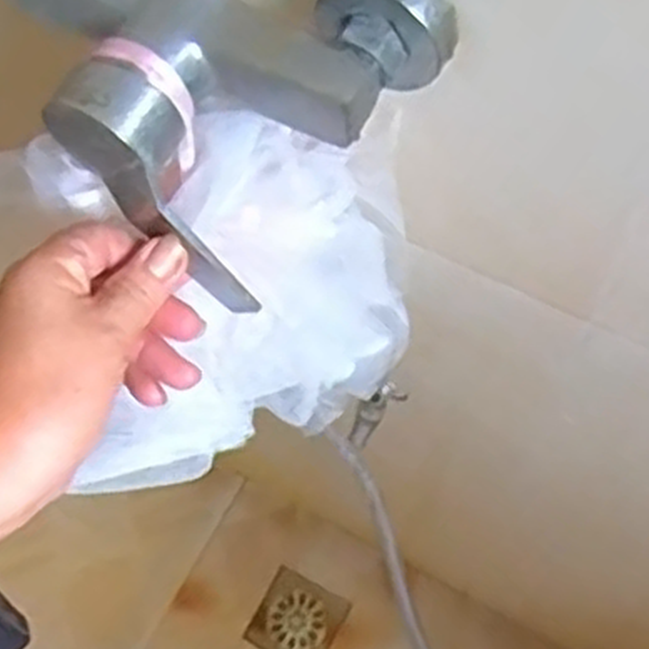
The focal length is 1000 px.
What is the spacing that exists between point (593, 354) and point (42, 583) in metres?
0.95

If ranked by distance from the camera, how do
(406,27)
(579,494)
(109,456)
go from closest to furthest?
(406,27) < (109,456) < (579,494)

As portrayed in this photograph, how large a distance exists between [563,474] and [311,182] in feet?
1.24

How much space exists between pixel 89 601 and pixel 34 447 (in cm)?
100.8

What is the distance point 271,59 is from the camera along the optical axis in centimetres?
40.9

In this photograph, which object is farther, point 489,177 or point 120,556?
point 120,556

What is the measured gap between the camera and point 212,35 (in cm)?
41.2

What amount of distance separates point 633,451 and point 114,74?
0.44 metres

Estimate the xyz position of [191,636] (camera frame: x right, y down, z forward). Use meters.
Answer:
(-0.171, 0.399, 1.297)

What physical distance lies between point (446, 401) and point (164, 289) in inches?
14.98

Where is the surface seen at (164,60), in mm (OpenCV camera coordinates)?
(-65, -107, 403)

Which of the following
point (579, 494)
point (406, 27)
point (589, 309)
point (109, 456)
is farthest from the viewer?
point (579, 494)

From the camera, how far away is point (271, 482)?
1381mm

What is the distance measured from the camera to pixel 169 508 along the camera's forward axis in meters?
1.36

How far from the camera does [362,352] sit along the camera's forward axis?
20.08 inches

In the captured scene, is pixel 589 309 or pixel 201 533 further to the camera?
pixel 201 533

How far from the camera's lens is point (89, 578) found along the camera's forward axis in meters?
1.32

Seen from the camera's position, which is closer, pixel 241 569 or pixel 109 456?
pixel 109 456

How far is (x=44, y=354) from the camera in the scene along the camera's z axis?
37.1 centimetres

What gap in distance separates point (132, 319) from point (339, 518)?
39.61 inches

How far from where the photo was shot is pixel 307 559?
4.380 feet

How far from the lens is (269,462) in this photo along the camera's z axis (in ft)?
4.53

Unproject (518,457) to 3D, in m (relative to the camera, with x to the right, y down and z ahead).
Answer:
(0.146, 0.100, 0.758)
